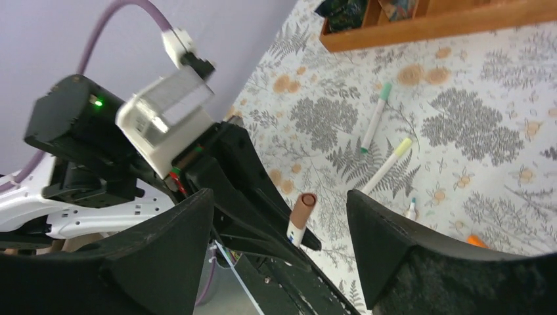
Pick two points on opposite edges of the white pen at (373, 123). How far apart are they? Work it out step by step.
Actual size ≈ 12.5 cm
Edge pixels: (362, 153), (389, 83)
Apparent size = √((389 - 362)² + (153 - 83)²) = 75 px
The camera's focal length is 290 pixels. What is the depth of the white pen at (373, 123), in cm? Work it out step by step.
Depth = focal length · actual size / apparent size = 290 · 12.5 / 75 = 48.3 cm
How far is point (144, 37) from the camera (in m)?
0.589
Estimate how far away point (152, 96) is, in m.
0.151
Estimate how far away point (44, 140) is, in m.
0.203
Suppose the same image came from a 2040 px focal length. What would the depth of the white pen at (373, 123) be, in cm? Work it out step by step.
Depth = focal length · actual size / apparent size = 2040 · 12.5 / 75 = 340.0 cm
